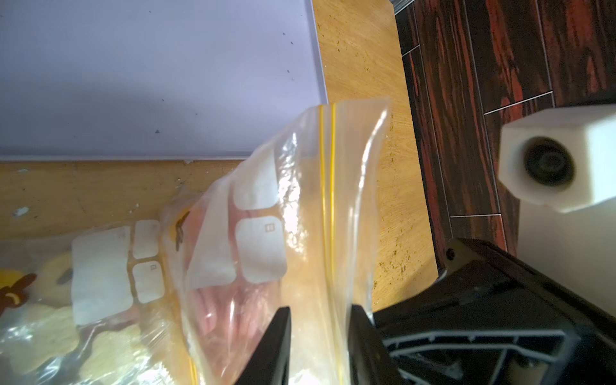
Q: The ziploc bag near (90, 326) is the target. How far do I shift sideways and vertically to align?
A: left by 137 millimeters, down by 38 millimeters
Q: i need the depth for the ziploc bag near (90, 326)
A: about 131 millimeters
